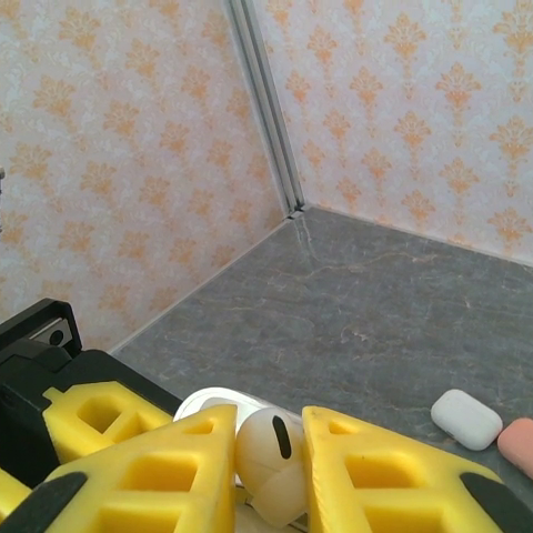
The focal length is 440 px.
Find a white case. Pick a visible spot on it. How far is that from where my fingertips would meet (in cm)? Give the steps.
Where the fingertips would meet: pixel (273, 426), depth ~ 9.3 cm
White case: pixel (463, 416), depth ~ 40.9 cm
Forward = object depth - fingertip depth = 40.9 - 9.3 = 31.6 cm
Right of the fingertips ~ 18.1 cm
Down from the fingertips ~ 11.1 cm
Straight-line distance = sqrt(forward**2 + right**2 + down**2) = sqrt(31.6**2 + 18.1**2 + 11.1**2) = 38.1 cm
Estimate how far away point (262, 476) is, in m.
0.085
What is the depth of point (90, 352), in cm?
13.0
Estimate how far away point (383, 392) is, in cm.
47.6
